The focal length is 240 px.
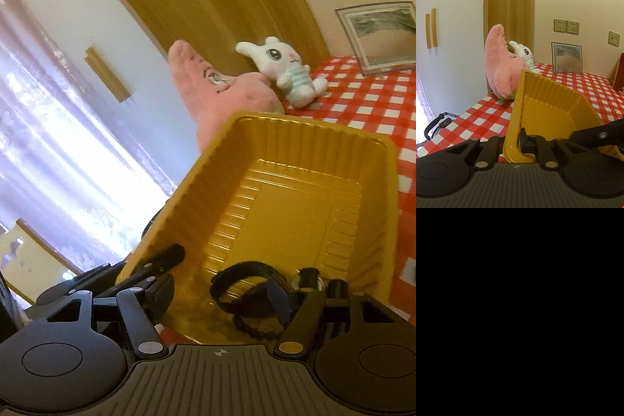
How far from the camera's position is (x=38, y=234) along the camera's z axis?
1028 millimetres

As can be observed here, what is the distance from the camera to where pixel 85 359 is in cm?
4.6

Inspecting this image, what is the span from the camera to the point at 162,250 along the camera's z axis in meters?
0.22

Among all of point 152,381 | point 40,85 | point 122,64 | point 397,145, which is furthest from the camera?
point 40,85

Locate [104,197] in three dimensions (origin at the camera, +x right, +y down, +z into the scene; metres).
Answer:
(-0.562, -0.064, 1.214)

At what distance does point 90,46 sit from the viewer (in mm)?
544

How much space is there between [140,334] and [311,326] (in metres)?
0.05

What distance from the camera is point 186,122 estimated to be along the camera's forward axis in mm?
558

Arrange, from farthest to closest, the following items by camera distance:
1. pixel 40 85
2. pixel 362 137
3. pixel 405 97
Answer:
pixel 40 85 → pixel 405 97 → pixel 362 137

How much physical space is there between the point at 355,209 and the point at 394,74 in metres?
0.43

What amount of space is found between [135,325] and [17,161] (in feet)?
4.15

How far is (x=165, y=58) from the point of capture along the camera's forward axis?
1.246ft

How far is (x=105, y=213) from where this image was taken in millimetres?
1243

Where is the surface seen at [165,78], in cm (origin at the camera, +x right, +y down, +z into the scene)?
(-9.0, -26.9, 43.8)

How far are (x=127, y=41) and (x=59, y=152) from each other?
2.731 feet

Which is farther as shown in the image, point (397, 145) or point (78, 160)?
point (78, 160)

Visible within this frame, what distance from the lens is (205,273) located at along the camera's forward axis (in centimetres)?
25.1

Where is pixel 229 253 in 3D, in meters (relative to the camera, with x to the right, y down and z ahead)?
(0.023, 0.050, 0.261)

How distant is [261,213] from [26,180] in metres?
1.19

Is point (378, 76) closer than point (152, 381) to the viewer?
No

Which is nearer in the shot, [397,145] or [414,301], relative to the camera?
[414,301]

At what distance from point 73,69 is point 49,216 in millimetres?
742

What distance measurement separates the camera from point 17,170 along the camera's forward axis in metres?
0.90
